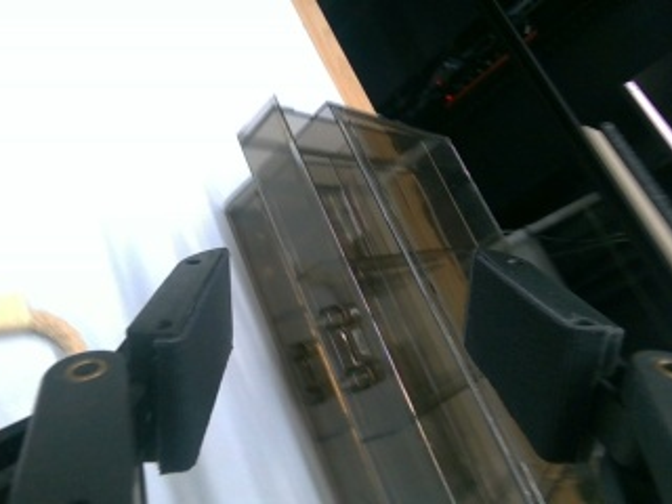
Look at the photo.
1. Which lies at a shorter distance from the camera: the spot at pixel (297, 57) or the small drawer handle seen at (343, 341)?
small drawer handle seen at (343, 341)
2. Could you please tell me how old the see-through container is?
I'm sorry, but the photo can't show how old the container is.
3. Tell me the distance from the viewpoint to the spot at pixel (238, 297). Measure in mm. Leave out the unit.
265
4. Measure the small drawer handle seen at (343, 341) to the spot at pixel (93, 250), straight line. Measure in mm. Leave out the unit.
132
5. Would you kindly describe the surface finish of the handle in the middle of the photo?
Smooth and shiny.
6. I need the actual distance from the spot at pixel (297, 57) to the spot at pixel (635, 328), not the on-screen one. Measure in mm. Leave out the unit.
1653
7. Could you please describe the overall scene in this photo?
A smoky, see-through plastic container with a shiny metal handle sits on a white surface between two black gripper fingers. A tan curved item is partly visible at the left edge. The background at the upper right is dark, with a few indistinct objects in it.
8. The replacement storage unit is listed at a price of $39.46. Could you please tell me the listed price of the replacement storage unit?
The listed price is $39.46.
